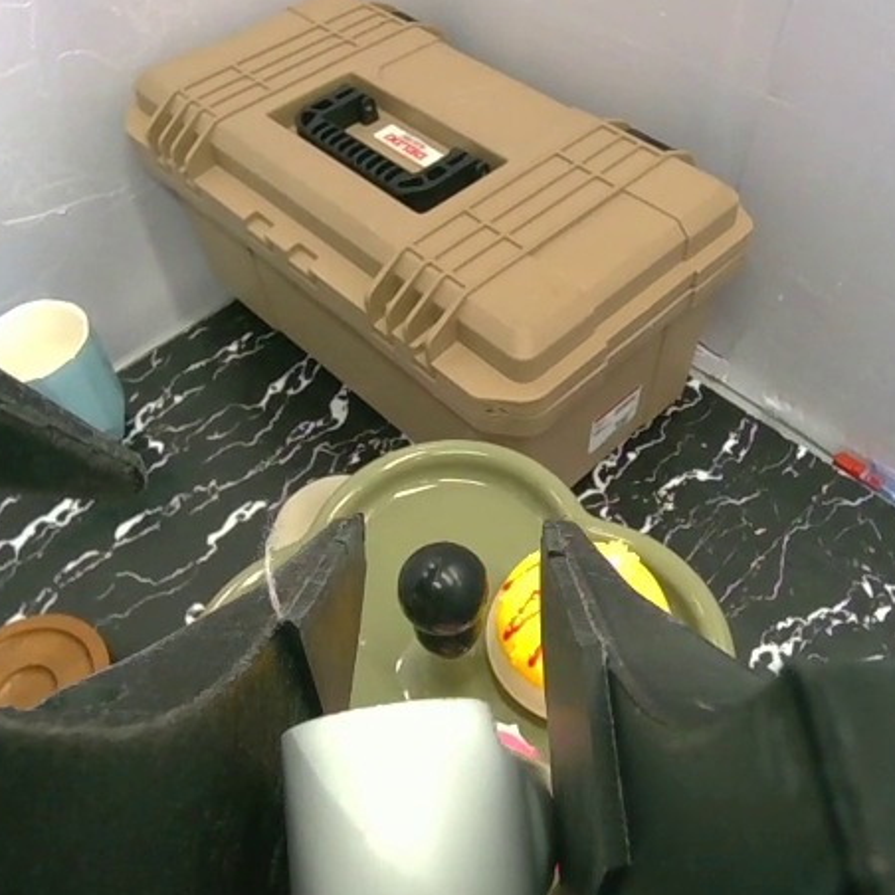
How far does the arm still need to advance before the fingertips are even with the yellow pastry? Roughly is fine. Answer: 0.07m
Along the gripper's forward direction, how far do the fingertips have left to the black knob? Roughly is fine. Answer: 0.05m
hmm, the yellow pastry... left of my hand or right? Answer: right
